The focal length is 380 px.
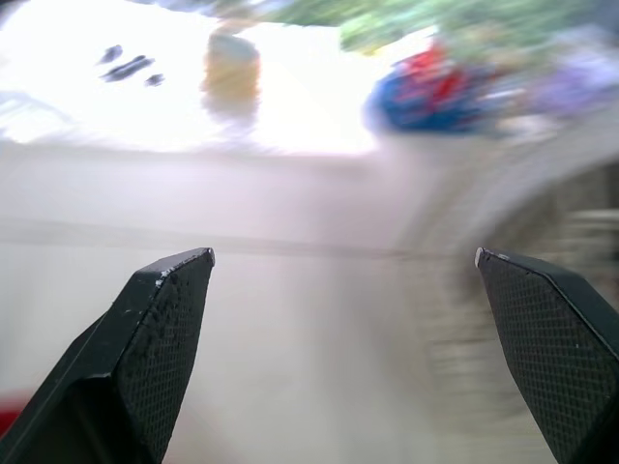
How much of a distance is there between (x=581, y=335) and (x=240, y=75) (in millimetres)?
418

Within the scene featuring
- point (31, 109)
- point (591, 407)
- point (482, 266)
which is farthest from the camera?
point (31, 109)

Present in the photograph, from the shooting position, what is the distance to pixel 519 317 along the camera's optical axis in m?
0.082

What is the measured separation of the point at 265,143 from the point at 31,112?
0.723ft

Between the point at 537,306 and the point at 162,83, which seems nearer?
the point at 537,306

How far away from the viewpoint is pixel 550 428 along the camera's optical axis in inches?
2.76

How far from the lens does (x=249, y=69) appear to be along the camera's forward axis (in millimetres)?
426

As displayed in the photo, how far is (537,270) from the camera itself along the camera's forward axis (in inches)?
3.07

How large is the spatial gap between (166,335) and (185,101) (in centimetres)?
39.0

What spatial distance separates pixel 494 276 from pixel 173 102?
0.395 metres

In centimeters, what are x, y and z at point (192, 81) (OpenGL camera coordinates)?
(-13.5, 16.6, -43.3)

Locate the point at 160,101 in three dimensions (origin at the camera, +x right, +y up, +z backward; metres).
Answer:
(-0.160, 0.133, -0.402)

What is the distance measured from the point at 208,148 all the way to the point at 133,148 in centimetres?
6.8

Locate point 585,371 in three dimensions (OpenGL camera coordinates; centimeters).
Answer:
(4.5, -2.4, -6.2)

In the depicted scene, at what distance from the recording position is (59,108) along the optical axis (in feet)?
1.197

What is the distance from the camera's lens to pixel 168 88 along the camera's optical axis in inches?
16.49

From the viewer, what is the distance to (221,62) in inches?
16.66

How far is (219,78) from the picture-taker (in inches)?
15.91

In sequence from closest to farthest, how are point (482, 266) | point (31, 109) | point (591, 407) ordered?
point (591, 407), point (482, 266), point (31, 109)

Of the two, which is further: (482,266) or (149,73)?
(149,73)

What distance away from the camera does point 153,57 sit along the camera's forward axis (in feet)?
1.463

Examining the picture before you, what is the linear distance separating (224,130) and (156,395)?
0.366m

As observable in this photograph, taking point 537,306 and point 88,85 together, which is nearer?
point 537,306
